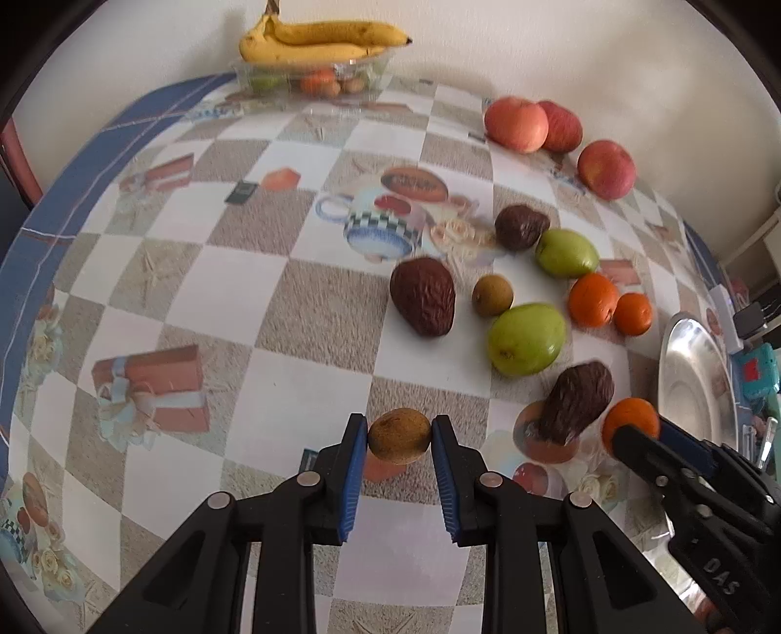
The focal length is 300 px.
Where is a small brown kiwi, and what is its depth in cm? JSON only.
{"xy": [492, 296], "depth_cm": 16.2}
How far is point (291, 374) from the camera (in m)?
0.149
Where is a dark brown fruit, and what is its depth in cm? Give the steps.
Location: (421, 285)
Edge pixels: (422, 257), (422, 335)
Apparent span = 335 − 257 = 78 px
Actual span ≈ 4.1 cm
Depth = focal length × actual span / apparent span = 300 × 4.1 / 78 = 15.8 cm
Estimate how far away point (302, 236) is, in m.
0.181
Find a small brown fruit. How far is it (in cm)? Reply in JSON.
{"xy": [400, 437], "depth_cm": 11.6}
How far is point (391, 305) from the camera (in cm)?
17.4
